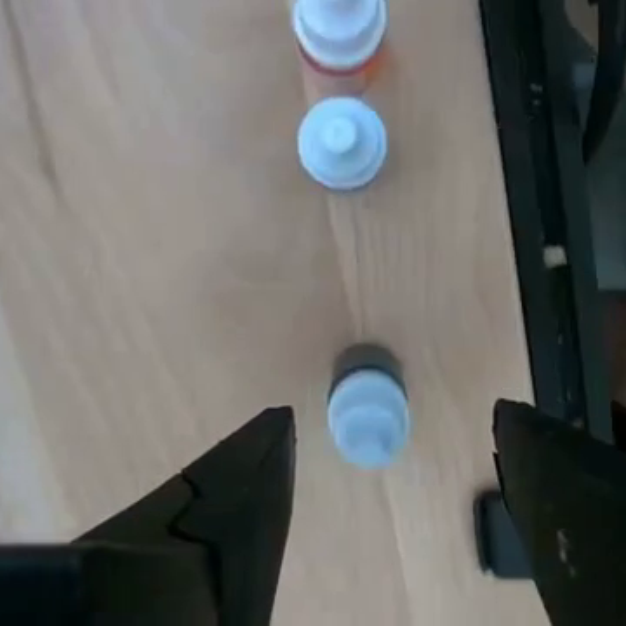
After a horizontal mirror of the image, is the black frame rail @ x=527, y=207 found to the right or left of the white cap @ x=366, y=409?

left

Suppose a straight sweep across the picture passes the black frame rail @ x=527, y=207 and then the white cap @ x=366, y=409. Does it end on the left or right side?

left

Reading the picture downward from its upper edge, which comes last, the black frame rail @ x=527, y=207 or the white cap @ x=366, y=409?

the white cap

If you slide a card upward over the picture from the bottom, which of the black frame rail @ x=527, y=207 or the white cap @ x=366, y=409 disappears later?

the black frame rail

